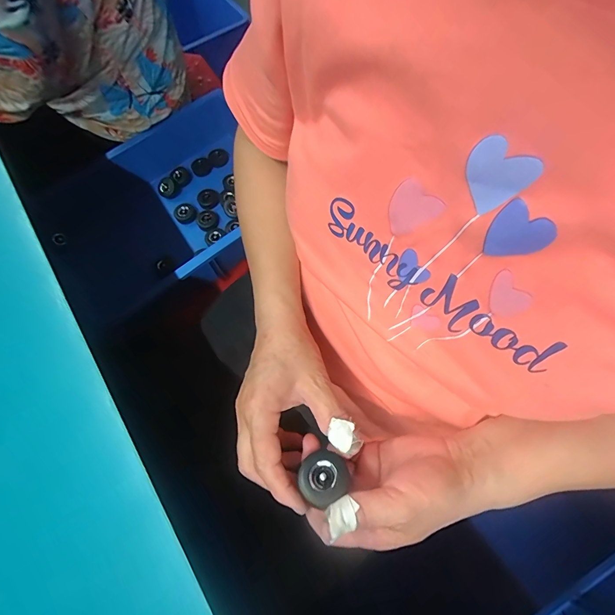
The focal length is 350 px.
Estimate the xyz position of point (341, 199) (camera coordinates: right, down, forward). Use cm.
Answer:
(2.1, -6.7, 21.6)

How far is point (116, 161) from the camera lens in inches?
26.81

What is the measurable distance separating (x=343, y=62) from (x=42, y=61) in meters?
0.467

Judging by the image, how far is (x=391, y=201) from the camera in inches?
7.66

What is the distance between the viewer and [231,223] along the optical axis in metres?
0.640

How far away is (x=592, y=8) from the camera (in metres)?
0.115

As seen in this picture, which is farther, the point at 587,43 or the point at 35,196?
the point at 35,196

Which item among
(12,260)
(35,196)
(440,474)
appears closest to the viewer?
(440,474)

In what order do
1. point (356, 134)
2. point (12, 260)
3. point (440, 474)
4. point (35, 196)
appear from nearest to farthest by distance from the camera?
point (356, 134)
point (440, 474)
point (12, 260)
point (35, 196)

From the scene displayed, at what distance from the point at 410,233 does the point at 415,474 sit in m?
0.170

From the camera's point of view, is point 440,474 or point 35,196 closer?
point 440,474

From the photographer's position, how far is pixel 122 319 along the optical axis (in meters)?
0.523

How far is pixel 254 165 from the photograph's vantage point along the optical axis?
1.158ft

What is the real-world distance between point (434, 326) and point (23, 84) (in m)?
0.560

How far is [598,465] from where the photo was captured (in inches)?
9.76

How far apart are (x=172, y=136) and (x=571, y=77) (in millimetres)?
743

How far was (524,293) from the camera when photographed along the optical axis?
0.558 feet

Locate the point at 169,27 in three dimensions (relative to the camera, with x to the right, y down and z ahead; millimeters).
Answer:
(-249, -507, 626)

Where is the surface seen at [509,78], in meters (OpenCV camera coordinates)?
(0.079, -0.090, 0.134)

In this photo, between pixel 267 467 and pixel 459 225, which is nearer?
pixel 459 225

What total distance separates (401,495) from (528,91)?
0.775 ft

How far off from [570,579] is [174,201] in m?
0.864

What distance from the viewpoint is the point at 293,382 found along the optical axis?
0.267 metres
